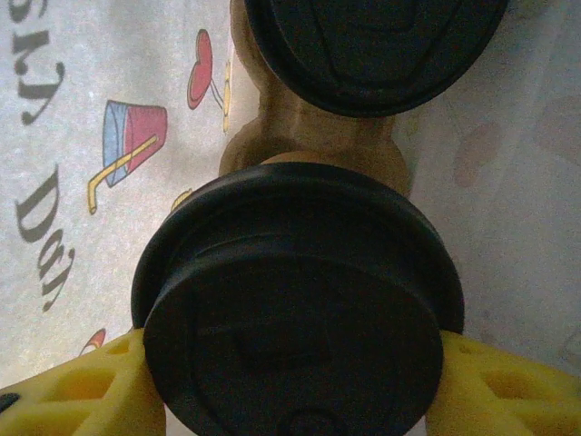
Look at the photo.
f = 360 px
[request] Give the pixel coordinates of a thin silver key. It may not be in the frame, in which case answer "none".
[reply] none
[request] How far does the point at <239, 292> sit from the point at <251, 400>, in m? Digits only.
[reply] 0.030
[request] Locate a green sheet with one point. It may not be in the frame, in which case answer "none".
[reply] none
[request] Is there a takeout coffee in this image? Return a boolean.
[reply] true
